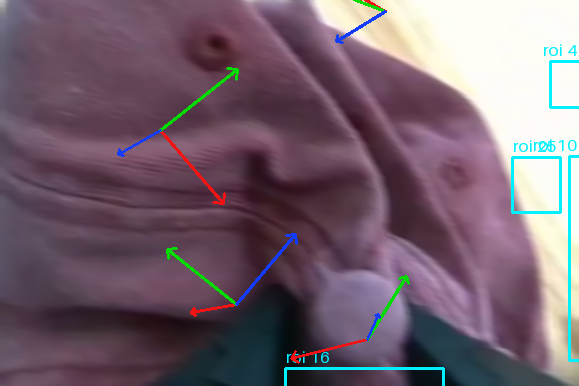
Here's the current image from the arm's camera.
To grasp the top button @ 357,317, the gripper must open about 0.018 m.
